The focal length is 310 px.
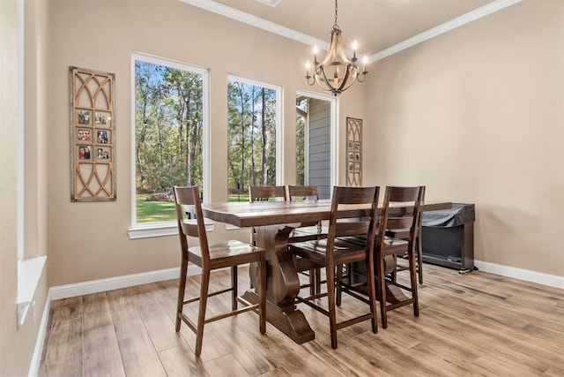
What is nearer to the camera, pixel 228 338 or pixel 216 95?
pixel 228 338

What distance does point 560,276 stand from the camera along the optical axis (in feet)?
9.92

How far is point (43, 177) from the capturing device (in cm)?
238

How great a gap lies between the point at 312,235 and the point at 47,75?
2.55m

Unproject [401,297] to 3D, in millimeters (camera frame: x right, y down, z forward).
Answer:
(964, 882, 2502)

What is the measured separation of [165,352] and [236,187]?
2.15m

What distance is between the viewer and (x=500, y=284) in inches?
121

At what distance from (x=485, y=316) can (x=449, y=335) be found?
0.52 meters

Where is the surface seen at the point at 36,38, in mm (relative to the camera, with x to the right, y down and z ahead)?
(-1597, -975, 2016)

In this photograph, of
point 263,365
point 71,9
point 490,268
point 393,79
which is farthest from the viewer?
point 393,79

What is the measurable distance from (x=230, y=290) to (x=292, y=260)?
58 centimetres

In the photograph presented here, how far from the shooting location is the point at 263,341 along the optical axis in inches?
77.1

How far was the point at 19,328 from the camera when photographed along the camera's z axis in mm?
1271

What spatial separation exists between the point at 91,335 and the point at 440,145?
4.16 m

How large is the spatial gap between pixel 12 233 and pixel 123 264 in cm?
194

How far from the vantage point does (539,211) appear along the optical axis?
10.3 feet

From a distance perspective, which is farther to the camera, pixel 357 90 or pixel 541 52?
pixel 357 90

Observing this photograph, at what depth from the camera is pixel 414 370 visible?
1661 millimetres

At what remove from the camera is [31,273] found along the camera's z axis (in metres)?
1.77

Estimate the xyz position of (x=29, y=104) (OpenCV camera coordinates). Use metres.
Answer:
(-1.61, -0.53, 1.97)

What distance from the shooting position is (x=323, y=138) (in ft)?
15.3

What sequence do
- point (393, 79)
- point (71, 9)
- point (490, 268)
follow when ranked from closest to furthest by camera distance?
point (71, 9) < point (490, 268) < point (393, 79)
